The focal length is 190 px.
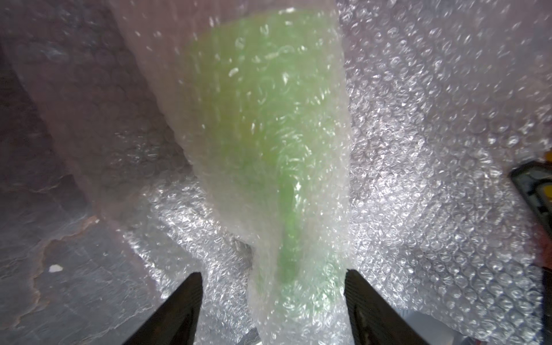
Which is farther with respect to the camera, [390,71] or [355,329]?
[390,71]

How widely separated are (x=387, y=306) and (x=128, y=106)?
175 mm

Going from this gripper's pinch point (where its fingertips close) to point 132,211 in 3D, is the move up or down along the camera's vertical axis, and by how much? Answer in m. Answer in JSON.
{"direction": "up", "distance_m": 0.022}

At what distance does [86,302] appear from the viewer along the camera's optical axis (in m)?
0.142

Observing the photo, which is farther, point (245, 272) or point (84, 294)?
point (245, 272)

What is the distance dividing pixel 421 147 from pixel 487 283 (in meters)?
0.111

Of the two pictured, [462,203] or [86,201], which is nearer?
[86,201]

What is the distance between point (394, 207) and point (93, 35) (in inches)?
9.77

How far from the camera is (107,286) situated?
0.146 metres

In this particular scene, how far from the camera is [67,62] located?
0.115 metres

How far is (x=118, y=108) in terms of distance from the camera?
12.9 centimetres

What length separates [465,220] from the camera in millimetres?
157

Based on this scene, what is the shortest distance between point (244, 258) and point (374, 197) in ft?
0.433

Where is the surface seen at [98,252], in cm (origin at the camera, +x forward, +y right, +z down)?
(13.9, -12.7, 5.5)

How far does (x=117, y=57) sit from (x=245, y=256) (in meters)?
0.175

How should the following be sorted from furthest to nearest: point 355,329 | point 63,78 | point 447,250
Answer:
point 447,250 > point 63,78 > point 355,329

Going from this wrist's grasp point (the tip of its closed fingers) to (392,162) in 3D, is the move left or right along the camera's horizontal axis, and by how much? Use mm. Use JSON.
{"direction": "right", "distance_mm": 95}

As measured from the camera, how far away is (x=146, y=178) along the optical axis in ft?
0.470

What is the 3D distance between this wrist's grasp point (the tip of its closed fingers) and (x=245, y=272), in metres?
0.111

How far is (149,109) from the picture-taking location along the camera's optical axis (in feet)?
0.445

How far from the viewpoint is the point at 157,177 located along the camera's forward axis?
14.6 cm

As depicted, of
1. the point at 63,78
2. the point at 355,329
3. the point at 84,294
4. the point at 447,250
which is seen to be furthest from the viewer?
the point at 447,250

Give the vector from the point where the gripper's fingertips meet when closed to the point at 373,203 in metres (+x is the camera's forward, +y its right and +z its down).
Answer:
(0.076, 0.088, -0.024)

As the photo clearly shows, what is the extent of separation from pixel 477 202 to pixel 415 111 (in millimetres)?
87

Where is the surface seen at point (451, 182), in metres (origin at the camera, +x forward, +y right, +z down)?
(0.157, 0.145, 0.008)

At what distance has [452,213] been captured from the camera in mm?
161

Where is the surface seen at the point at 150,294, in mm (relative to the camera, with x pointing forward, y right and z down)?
(160, -102, 96)
